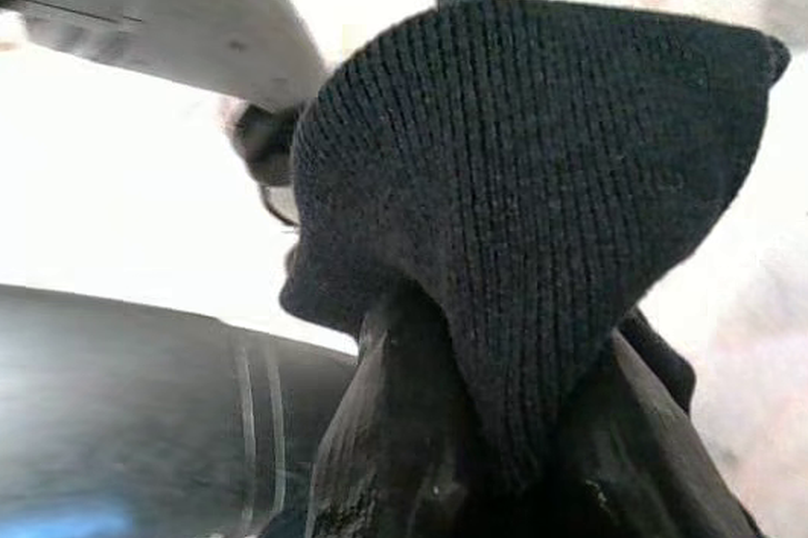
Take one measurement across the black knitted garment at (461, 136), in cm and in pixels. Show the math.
Physical size: about 3.9 cm
Edges: (352, 59), (659, 276)
Apparent size = sqrt((659 - 352)^2 + (276 - 59)^2) = 376 px
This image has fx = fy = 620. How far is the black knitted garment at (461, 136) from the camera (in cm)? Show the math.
Depth = focal length * physical size / apparent size = 620 * 3.9 / 376 = 6.4 cm
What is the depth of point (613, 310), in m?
0.060
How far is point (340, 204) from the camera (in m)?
0.077
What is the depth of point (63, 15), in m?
0.244
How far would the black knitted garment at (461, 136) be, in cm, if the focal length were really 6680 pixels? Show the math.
Depth = focal length * physical size / apparent size = 6680 * 3.9 / 376 = 69.3 cm
